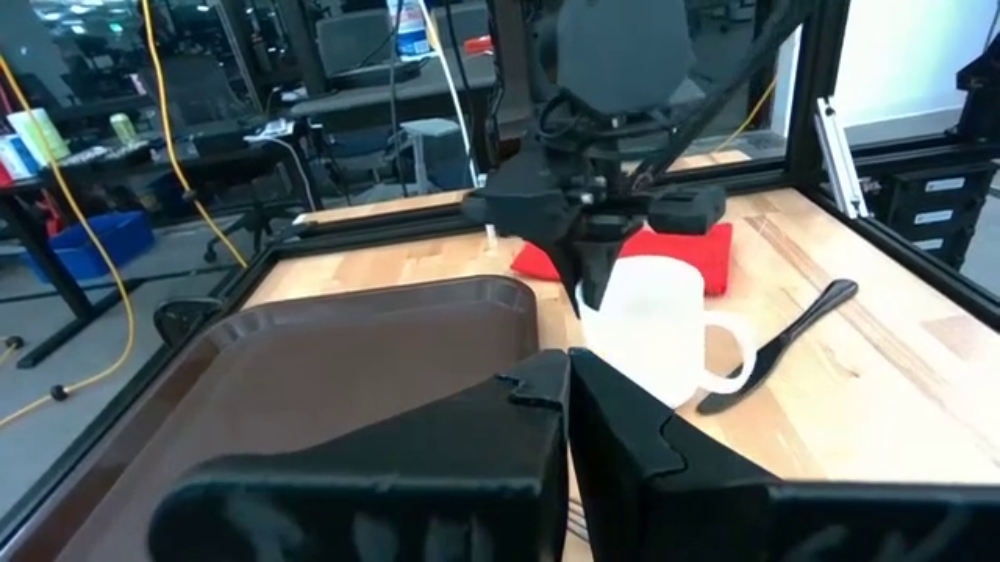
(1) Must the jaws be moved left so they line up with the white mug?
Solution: Nope.
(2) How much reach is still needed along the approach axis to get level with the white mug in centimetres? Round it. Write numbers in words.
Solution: Twenty-one centimetres.
